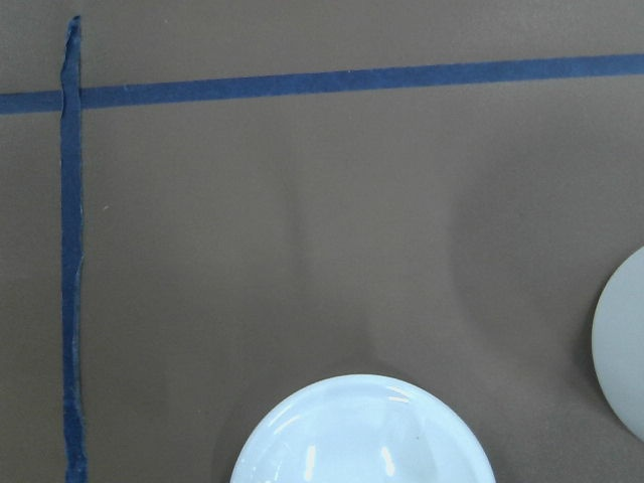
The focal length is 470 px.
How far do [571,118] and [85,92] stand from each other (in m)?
0.22

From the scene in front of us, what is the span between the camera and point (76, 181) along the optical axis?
8.29 inches

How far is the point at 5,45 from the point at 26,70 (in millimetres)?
16

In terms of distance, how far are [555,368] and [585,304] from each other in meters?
0.03

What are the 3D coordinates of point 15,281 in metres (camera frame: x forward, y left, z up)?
(0.208, 0.137, -0.017)

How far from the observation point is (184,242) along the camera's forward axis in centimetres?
20.8

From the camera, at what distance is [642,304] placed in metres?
0.20

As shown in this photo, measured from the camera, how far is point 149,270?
208 mm

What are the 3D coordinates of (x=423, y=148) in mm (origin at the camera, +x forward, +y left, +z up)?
(210, -45, 43)

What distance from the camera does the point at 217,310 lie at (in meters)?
0.21

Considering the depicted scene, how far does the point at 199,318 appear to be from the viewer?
0.21m

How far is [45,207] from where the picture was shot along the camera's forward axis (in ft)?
0.69

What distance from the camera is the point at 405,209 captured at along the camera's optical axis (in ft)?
0.68

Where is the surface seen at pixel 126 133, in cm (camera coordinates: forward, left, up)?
(21.2, 8.9, 5.0)

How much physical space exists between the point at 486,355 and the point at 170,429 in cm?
14.1

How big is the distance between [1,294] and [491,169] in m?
0.23

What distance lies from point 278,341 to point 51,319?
101 millimetres

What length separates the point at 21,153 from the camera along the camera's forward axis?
0.21 meters
